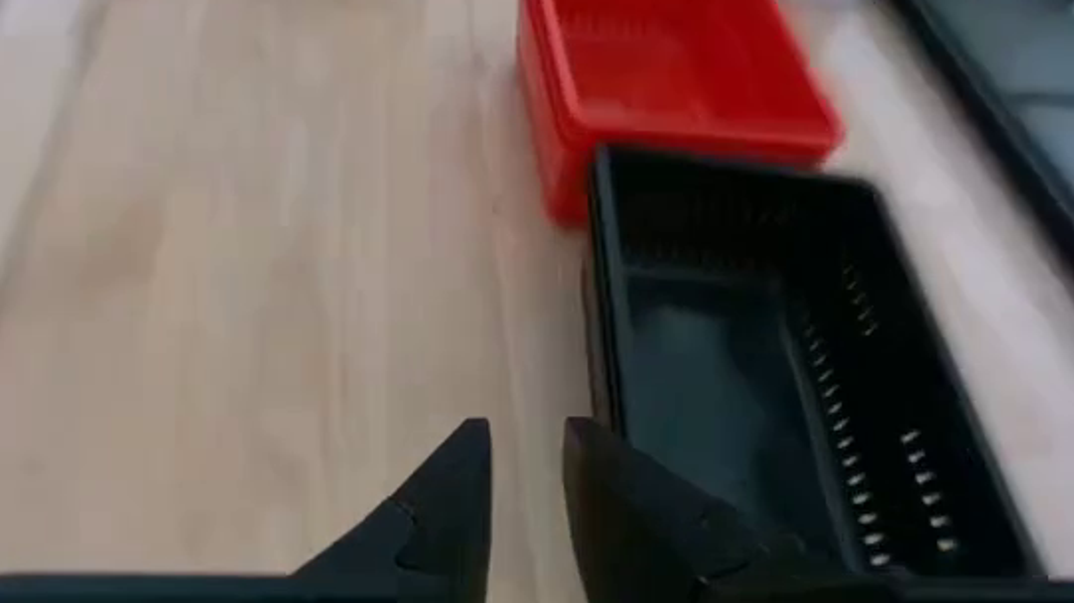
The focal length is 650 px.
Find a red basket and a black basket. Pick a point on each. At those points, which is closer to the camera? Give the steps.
Red basket: at (662, 60), depth ≈ 35.5 cm
Black basket: at (771, 369), depth ≈ 26.2 cm
Compare the depths: 26.2 < 35.5
Closer to the camera: black basket
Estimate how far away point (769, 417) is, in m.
0.251
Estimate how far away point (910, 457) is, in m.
0.210
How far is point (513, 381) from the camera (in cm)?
24.5
